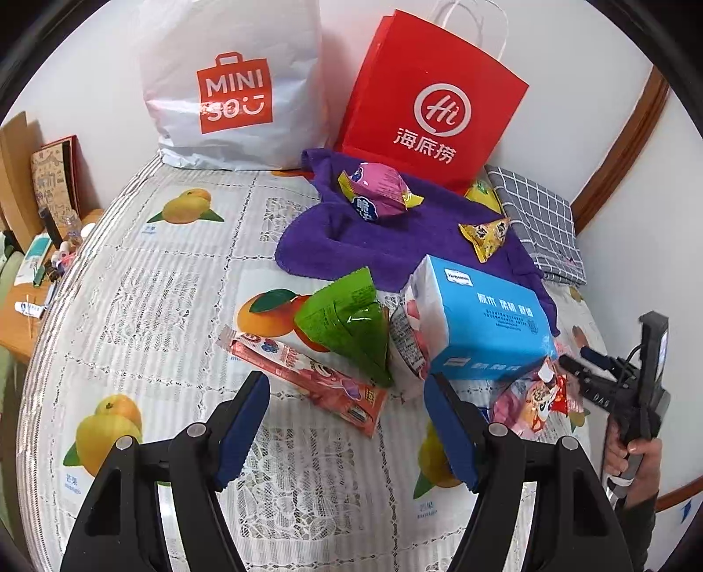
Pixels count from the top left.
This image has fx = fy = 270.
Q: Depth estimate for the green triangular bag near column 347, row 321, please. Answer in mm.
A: From the viewpoint of this photo, the green triangular bag near column 347, row 321 is 172 millimeters away.
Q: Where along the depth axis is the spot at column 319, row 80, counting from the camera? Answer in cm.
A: From the lens, the spot at column 319, row 80 is about 24.0 centimeters away.
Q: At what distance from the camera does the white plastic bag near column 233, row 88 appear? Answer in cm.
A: The distance from the camera to the white plastic bag near column 233, row 88 is 21.2 centimeters.
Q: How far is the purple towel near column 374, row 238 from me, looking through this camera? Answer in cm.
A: Looking through the camera, the purple towel near column 374, row 238 is about 29.5 centimeters away.
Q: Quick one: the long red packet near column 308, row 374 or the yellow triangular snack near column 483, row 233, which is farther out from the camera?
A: Of the yellow triangular snack near column 483, row 233 and the long red packet near column 308, row 374, the more remote from the camera is the yellow triangular snack.
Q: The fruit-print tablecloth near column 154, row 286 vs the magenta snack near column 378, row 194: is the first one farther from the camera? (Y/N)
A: N
